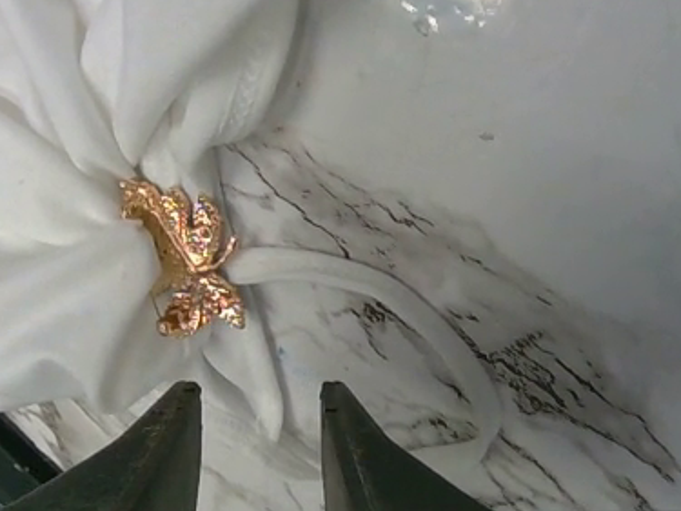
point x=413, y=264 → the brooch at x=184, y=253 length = 2.2 in
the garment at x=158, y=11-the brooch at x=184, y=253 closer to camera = the garment
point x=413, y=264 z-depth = 5.7 in
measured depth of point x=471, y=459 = 6.4 in
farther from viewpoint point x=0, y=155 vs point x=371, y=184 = point x=0, y=155
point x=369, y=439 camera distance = 4.3 in
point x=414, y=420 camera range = 6.6 in
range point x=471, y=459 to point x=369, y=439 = 2.5 in
